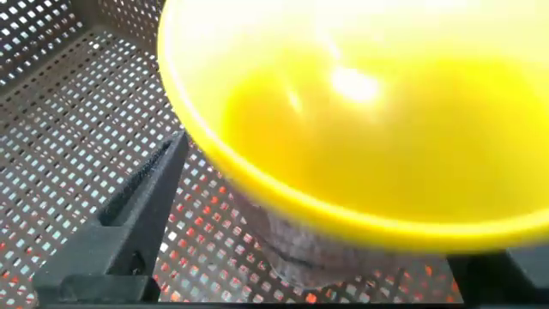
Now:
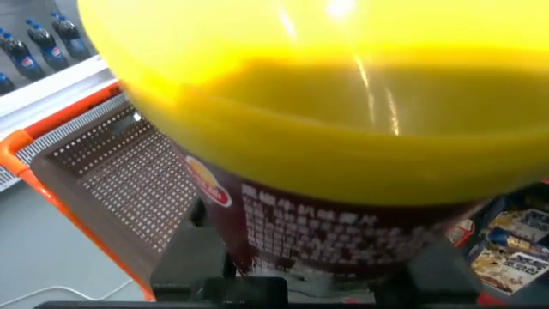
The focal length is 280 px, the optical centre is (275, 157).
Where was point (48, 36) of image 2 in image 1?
out of view
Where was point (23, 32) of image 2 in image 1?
out of view
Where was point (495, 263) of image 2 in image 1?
out of view
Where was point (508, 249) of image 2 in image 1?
out of view
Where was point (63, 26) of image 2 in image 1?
out of view
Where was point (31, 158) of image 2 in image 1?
out of view
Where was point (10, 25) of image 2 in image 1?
out of view
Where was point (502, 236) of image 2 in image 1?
out of view
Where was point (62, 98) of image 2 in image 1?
out of view
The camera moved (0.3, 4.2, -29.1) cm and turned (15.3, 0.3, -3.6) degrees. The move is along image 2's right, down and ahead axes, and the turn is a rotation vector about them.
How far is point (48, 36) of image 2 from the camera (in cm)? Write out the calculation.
In image 1: out of view, so can't triangulate
Depth by eye: about 141.5 cm
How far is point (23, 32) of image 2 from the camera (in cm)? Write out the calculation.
In image 1: out of view, so can't triangulate
Depth by eye: about 137.6 cm
